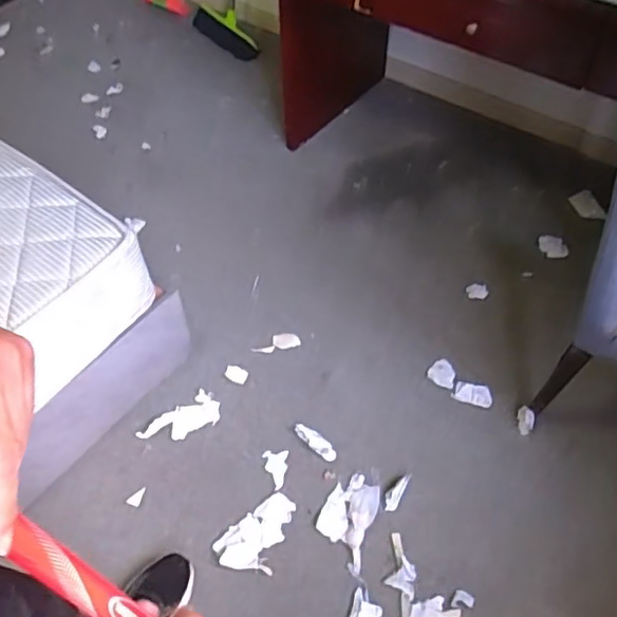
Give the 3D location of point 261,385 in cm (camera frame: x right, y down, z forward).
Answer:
(-11.6, 18.9, 152.9)

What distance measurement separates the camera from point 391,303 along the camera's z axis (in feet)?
5.552

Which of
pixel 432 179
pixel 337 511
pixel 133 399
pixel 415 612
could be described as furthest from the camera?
pixel 432 179

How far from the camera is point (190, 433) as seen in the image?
1458 mm

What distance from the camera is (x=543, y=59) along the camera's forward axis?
1.351 m

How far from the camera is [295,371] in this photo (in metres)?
1.565

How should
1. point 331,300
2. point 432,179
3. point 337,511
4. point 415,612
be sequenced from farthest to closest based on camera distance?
1. point 432,179
2. point 331,300
3. point 337,511
4. point 415,612

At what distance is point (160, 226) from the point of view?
1854mm

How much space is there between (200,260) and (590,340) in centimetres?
105.6

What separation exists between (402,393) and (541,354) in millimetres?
375

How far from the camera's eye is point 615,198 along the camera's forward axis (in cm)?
93.2

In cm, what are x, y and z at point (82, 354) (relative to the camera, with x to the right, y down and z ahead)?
(-45.4, 9.3, 124.8)

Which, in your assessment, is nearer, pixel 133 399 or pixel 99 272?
pixel 99 272

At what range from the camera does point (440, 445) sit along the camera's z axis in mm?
1426

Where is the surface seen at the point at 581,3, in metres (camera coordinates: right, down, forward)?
(0.547, -0.610, 1.240)

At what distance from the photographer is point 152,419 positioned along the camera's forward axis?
4.824ft

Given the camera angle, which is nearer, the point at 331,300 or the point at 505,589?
the point at 505,589

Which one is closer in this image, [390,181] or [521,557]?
[521,557]

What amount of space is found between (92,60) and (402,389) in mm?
1797

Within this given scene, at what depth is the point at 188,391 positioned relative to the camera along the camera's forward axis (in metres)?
1.515

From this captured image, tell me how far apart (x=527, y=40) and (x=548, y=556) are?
110.1 cm

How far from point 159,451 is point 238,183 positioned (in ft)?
3.017

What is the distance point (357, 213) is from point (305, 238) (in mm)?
183
